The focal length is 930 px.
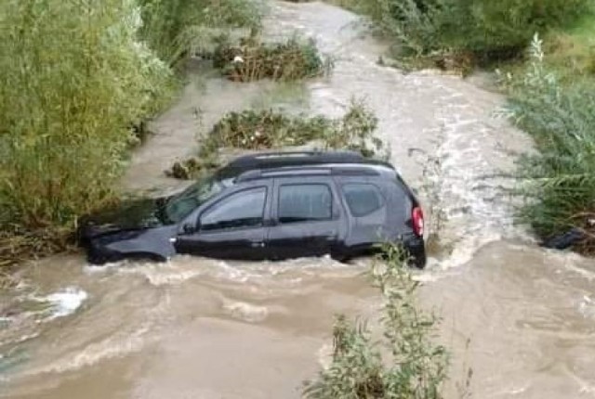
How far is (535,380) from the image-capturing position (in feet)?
30.0

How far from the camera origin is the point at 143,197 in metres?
13.6

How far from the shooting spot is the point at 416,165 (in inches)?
609

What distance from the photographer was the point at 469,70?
878 inches

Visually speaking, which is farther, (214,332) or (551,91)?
(551,91)

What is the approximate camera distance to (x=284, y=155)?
11.8m

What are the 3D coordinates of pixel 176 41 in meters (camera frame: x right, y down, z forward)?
(-2.64, -3.45, 20.30)

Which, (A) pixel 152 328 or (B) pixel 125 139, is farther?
(B) pixel 125 139

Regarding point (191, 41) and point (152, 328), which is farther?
point (191, 41)

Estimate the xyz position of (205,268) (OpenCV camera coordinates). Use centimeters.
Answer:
(-107, 81, 1088)

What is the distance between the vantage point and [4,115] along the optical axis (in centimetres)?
1120

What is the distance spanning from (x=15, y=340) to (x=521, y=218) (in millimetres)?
7050

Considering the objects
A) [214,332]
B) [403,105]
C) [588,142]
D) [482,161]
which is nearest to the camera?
[214,332]

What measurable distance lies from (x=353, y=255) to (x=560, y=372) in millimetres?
2807

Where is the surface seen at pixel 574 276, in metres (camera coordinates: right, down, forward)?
(3.45, 0.96, 11.61)

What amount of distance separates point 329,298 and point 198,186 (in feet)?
7.27

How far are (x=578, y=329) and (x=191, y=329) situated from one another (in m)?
4.23

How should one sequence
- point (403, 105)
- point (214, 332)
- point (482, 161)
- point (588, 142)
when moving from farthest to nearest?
point (403, 105) → point (482, 161) → point (588, 142) → point (214, 332)

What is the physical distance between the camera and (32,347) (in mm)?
9586

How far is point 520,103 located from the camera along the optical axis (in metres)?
13.2

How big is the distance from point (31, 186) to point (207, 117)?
7092mm

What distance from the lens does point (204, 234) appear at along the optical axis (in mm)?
10844

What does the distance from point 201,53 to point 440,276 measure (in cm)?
1330
